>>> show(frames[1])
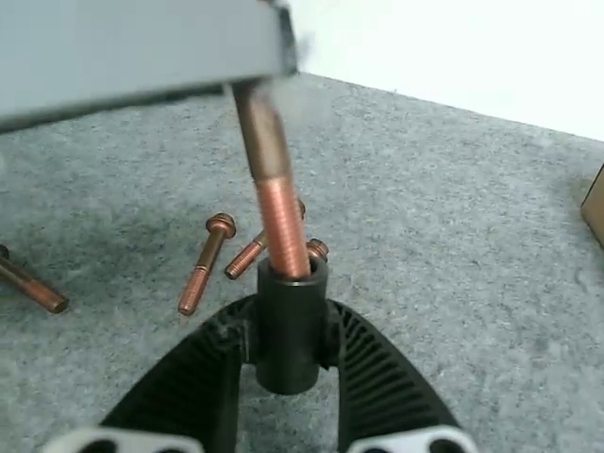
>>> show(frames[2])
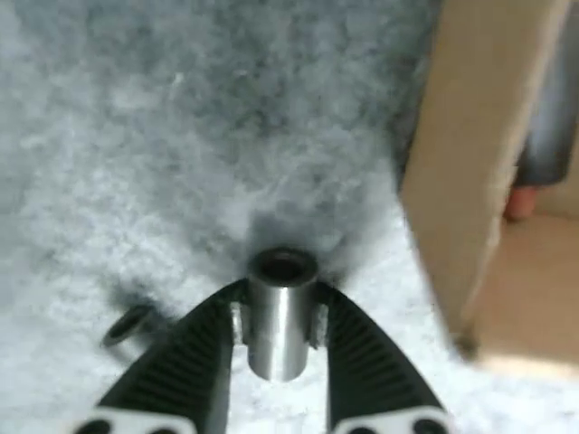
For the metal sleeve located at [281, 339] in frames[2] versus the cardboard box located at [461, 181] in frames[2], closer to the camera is the cardboard box.
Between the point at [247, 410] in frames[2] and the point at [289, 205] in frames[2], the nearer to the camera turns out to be the point at [289, 205] in frames[2].
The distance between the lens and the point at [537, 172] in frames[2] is 0.079 m.
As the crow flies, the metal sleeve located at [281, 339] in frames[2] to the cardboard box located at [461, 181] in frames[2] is 0.061 m.
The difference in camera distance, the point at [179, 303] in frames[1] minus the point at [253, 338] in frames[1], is 0.140 m.
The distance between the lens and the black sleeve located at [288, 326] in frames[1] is 0.113 m.
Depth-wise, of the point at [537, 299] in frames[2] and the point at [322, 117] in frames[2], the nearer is the point at [537, 299] in frames[2].
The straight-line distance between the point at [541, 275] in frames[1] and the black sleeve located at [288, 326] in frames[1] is 0.218 m.
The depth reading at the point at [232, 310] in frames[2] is 0.105 m.
